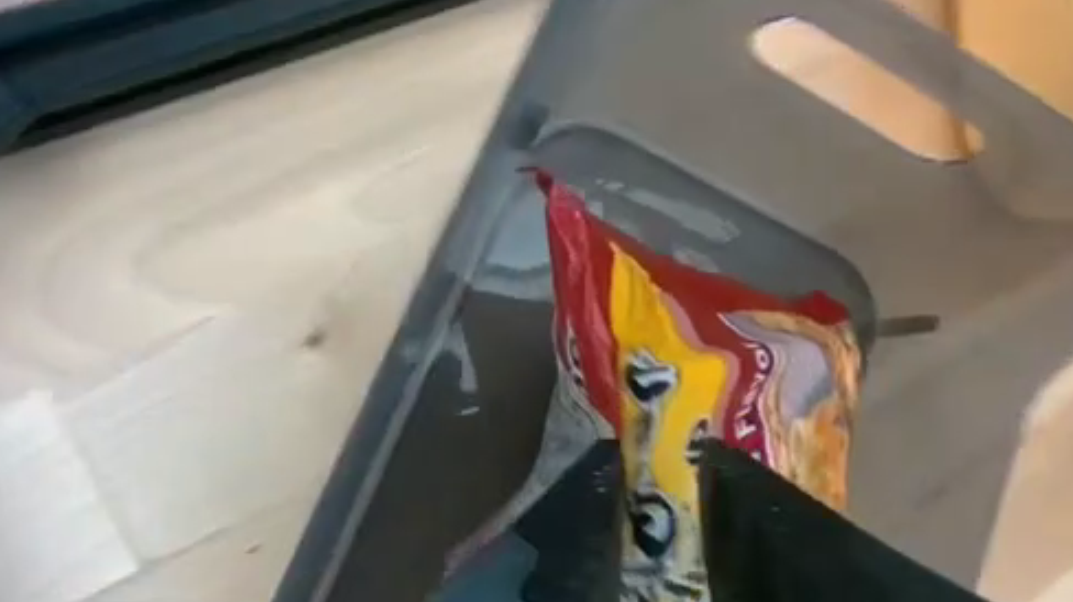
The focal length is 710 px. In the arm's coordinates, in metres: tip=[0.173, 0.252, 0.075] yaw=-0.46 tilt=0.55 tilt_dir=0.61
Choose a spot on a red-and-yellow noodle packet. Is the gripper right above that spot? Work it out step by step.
Red-and-yellow noodle packet: at (700, 359)
Spot straight below the gripper: (542, 453)
Gap right in the image ≈ 0.006 m
Gap up in the image ≈ 0.017 m
Image right, in the arm's axes = (cos(yaw), sin(yaw)) = (cos(-0.46), sin(-0.46)) = (0.896, -0.444)
Image up, in the arm's axes = (-sin(yaw), cos(yaw)) = (0.444, 0.896)
Move = gap right × image right + gap up × image up = 0.006 × (0.896, -0.444) + 0.017 × (0.444, 0.896) = (0.013, 0.013) m
Goal = tip + move = (0.173, 0.252) + (0.013, 0.013) = (0.186, 0.265) m
Distance to move = √(0.013² + 0.013²) = 0.018 m
Lined up (within 0.02 m)? 0.018 < 0.02, so yes
